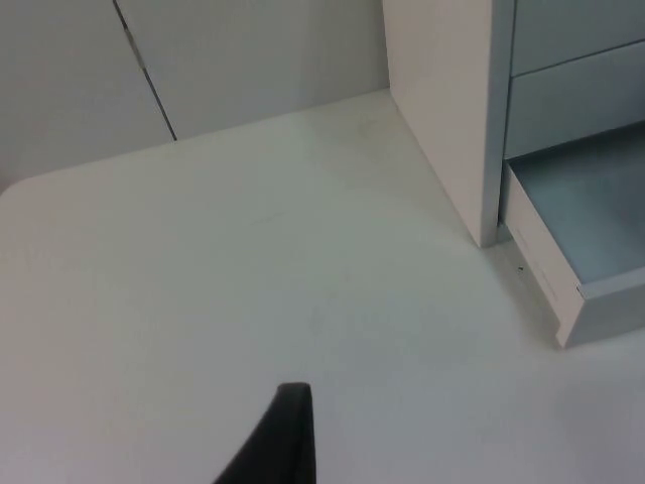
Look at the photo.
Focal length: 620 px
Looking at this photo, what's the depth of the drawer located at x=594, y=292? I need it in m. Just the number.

0.414

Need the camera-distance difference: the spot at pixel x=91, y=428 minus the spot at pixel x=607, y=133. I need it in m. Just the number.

-0.078

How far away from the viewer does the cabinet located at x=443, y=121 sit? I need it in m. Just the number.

0.549

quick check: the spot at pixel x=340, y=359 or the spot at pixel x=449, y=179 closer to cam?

spot at pixel x=340, y=359

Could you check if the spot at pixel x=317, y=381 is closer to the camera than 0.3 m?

no

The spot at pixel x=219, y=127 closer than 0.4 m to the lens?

no

